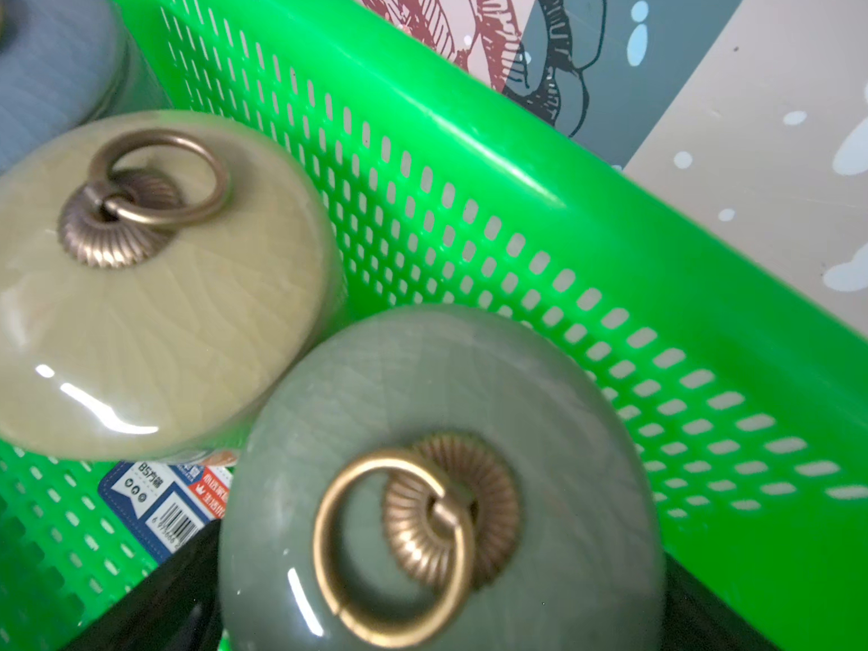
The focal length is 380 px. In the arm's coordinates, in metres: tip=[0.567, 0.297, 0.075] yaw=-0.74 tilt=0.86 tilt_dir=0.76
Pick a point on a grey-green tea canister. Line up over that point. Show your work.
Grey-green tea canister: at (429, 407)
Where the gripper would land: (417, 537)
Error right in the picture ≈ 0.000 m
Error up in the picture ≈ 0.023 m
Picture right, in the arm's axes = (cos(yaw), sin(yaw)) = (cos(-0.74), sin(-0.74)) = (0.738, -0.674)
Picture up, in the arm's axes = (-sin(yaw), cos(yaw)) = (0.674, 0.738)
Move = error right × picture right + error up × picture up = 0.000 × (0.738, -0.674) + 0.023 × (0.674, 0.738) = (0.016, 0.017) m
New position = tip + move = (0.567, 0.297) + (0.016, 0.017) = (0.583, 0.314) m
Distance to move = √(0.016² + 0.017²) = 0.023 m
Lined up to begin with (within 0.02 m)? 0.023 ≥ 0.02, so no
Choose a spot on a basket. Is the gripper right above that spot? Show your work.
Basket: at (690, 267)
Where the gripper would land: (417, 537)
Error right in the picture ≈ 0.056 m
Error up in the picture ≈ 0.051 m
Picture right, in the arm's axes = (cos(yaw), sin(yaw)) = (cos(-0.74), sin(-0.74)) = (0.738, -0.674)
Picture up, in the arm's axes = (-sin(yaw), cos(yaw)) = (0.674, 0.738)
Move = error right × picture right + error up × picture up = 0.056 × (0.738, -0.674) + 0.051 × (0.674, 0.738) = (0.076, 0.000) m
New position = tip + move = (0.567, 0.297) + (0.076, 0.000) = (0.643, 0.297) m
Distance to move = √(0.076² + 0.000²) = 0.076 m
Lined up (within 0.02 m)? 0.076 ≥ 0.02, so no
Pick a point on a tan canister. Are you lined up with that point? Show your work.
Tan canister: at (127, 314)
Where the gripper would land: (417, 537)
Error right in the picture ≈ -0.058 m
Error up in the picture ≈ 0.038 m
Picture right, in the arm's axes = (cos(yaw), sin(yaw)) = (cos(-0.74), sin(-0.74)) = (0.738, -0.674)
Picture up, in the arm's axes = (-sin(yaw), cos(yaw)) = (0.674, 0.738)
Move = error right × picture right + error up × picture up = -0.058 × (0.738, -0.674) + 0.038 × (0.674, 0.738) = (-0.017, 0.067) m
New position = tip + move = (0.567, 0.297) + (-0.017, 0.067) = (0.550, 0.364) m
Distance to move = √((-0.017)² + 0.067²) = 0.069 m
Lined up (within 0.02 m)? 0.069 ≥ 0.02, so no
